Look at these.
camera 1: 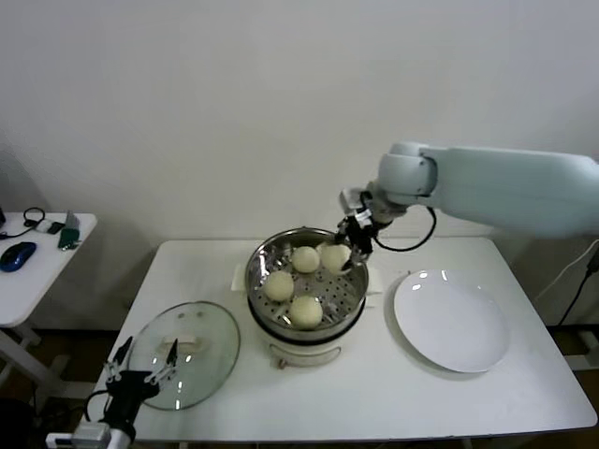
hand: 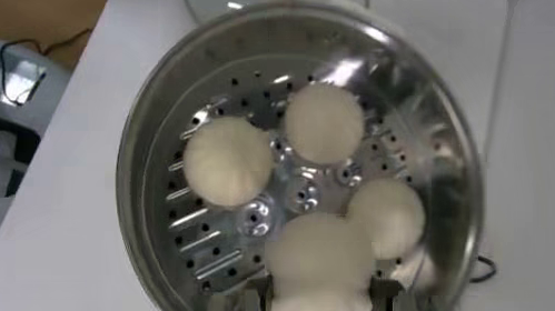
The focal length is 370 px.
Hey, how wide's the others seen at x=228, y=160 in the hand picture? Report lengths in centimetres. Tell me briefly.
About 7.4cm.
